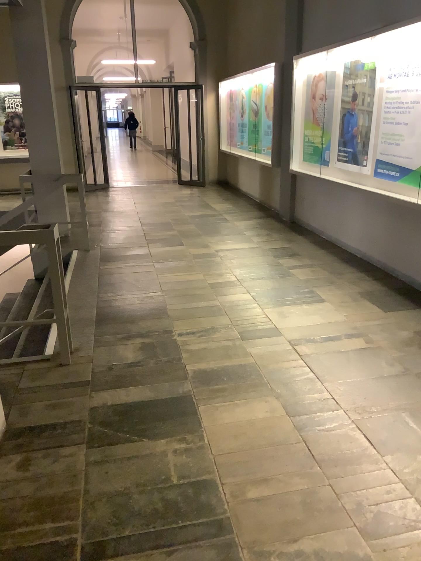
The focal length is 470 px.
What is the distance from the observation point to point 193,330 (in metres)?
3.47

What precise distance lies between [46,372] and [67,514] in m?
1.21

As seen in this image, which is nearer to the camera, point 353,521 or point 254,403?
point 353,521

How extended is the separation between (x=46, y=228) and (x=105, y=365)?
0.94 m

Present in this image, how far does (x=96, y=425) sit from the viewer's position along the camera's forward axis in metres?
2.40

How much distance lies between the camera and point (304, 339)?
10.8 feet

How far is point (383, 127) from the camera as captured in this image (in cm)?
434

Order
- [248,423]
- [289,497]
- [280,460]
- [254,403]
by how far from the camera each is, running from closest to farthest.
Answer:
[289,497] → [280,460] → [248,423] → [254,403]

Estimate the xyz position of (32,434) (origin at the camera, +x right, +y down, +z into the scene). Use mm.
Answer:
(-887, 802, 2340)

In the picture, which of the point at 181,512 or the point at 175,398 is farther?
the point at 175,398

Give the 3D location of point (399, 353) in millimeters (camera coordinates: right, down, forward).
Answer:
(1252, 519, 3080)

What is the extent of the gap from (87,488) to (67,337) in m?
1.50

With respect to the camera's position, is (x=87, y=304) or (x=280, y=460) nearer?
(x=280, y=460)

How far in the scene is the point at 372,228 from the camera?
183 inches

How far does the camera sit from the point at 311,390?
2.67m

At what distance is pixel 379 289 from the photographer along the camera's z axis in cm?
423

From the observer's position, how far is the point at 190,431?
2.35m

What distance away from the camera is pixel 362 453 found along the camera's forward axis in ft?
7.07

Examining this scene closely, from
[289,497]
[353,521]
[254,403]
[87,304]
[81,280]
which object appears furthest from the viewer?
[81,280]

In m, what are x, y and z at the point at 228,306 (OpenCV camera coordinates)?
(0.15, 0.27, 3.89)

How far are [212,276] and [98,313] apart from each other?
49.7 inches

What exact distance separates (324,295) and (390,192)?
1.15 metres

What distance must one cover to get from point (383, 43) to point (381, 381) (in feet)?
10.2
